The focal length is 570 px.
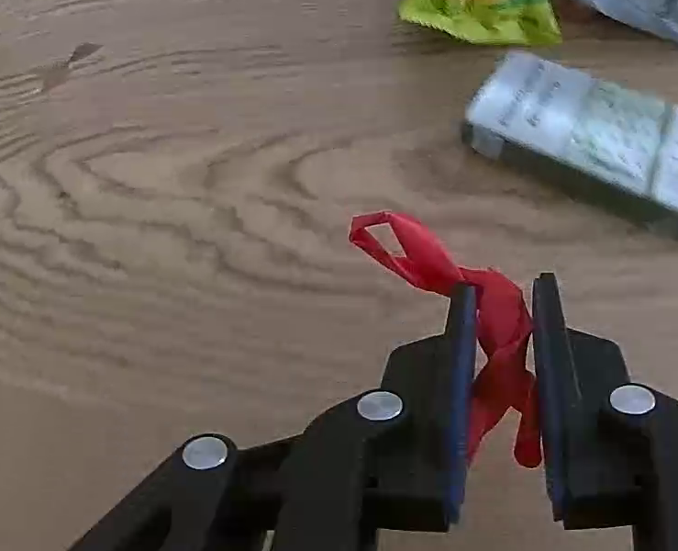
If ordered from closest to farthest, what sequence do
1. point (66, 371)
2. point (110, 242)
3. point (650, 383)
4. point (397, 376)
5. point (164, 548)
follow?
point (164, 548)
point (397, 376)
point (650, 383)
point (66, 371)
point (110, 242)

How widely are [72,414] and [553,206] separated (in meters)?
0.186

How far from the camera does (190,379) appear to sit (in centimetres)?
17.7

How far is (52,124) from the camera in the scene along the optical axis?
0.797 ft

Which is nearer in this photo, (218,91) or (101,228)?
(101,228)

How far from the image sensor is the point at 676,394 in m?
0.151

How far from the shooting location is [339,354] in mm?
176

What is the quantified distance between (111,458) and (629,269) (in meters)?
0.184

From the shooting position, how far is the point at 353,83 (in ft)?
0.758

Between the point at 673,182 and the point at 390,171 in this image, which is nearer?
the point at 673,182

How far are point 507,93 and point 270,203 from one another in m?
0.099

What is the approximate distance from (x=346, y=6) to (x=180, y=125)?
10.3 centimetres

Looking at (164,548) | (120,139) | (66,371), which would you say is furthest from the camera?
(120,139)

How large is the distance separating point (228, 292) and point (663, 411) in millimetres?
146

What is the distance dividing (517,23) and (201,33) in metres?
0.157

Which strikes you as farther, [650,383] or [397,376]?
[650,383]

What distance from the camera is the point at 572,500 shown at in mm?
67

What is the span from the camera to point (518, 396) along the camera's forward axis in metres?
0.112

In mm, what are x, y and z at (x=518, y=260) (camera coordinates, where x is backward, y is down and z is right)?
(-182, -4, 60)

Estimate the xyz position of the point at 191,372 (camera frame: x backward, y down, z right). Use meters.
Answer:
(-0.179, 0.032, -0.049)

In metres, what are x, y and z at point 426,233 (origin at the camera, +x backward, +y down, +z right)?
(-0.131, -0.010, 0.020)

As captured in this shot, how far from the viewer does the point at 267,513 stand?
0.258 feet

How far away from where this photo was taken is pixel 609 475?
6.8cm
